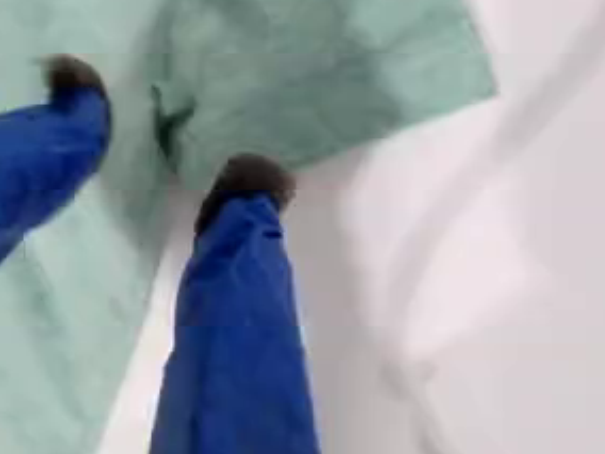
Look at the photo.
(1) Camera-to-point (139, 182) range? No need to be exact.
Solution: ~0.29 meters.
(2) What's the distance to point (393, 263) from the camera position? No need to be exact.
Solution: ~0.28 meters.
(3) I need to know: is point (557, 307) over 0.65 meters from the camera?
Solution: No.
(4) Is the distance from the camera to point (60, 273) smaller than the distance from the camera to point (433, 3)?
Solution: No.
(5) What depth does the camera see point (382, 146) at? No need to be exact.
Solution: ~0.27 meters.
